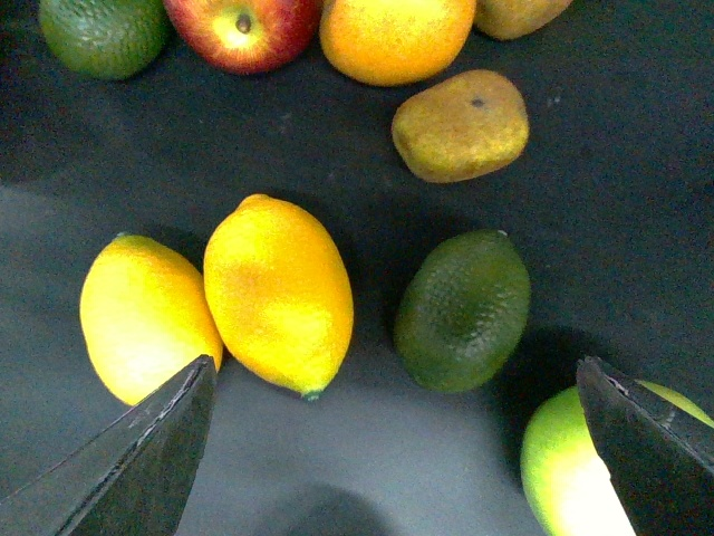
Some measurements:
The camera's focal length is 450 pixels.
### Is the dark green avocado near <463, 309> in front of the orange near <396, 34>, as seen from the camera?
Yes

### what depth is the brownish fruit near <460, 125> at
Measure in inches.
Approximately 8.7 in

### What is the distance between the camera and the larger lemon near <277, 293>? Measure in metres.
Approximately 0.189 m

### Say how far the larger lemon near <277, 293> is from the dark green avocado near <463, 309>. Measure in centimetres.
Approximately 8.0 cm

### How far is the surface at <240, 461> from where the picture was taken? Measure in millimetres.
Approximately 223 mm

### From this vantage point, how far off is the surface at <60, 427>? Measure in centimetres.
Approximately 22.4 cm

